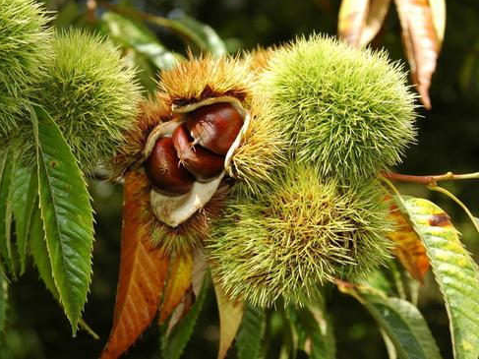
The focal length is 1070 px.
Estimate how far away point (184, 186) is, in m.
0.45
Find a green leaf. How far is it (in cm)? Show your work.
Pixel: (65, 214)
Edges: (41, 108), (75, 332)
Size in the image = √((75 − 41)² + (332 − 108)²) = 227 px
True size ≈ 8.6 cm
Depth = focal length × true size / size in the image = 1070 × 8.6 / 227 = 40.5 cm
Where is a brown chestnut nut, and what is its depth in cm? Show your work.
Pixel: (167, 169)
Edges: (155, 142), (178, 194)
Size in the image = √((178 − 155)² + (194 − 142)²) = 57 px
True size ≈ 2.4 cm
Depth = focal length × true size / size in the image = 1070 × 2.4 / 57 = 45.1 cm
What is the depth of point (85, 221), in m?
0.41
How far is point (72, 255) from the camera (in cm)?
40.6
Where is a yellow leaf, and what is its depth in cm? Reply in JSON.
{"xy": [415, 27], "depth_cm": 52.3}
